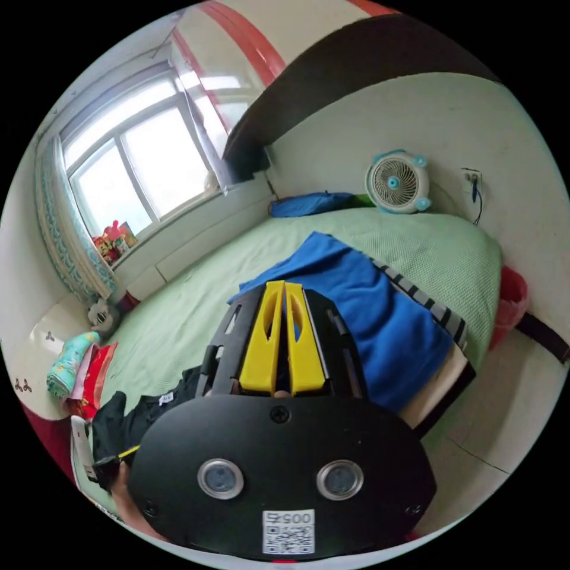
camera-to-point 187,316 distance: 59 centimetres
point 402,256 camera distance: 37 centimetres
depth to point 149,203: 113 centimetres
straight-line distance point 149,203 to point 187,316: 140 centimetres
distance from camera to point 256,214: 146 centimetres
camera-to-point 180,176 distance: 122 centimetres
measured depth of point 234,206: 135 centimetres
